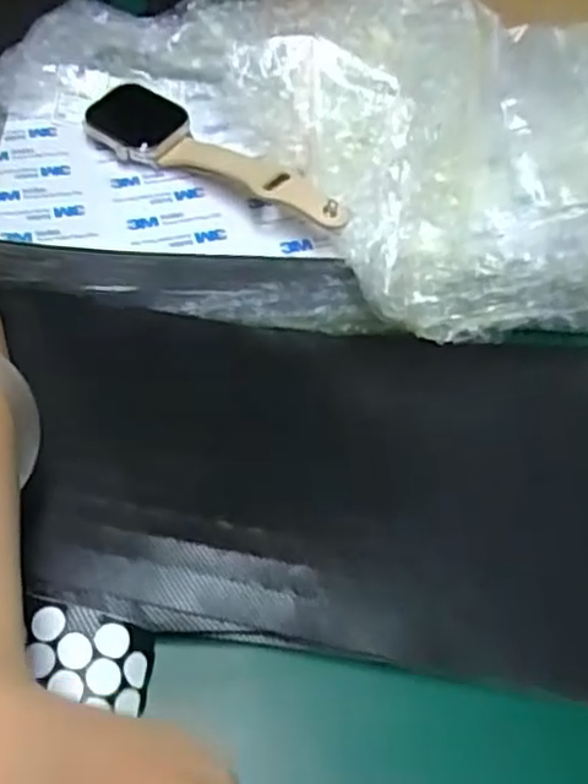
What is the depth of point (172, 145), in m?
0.311
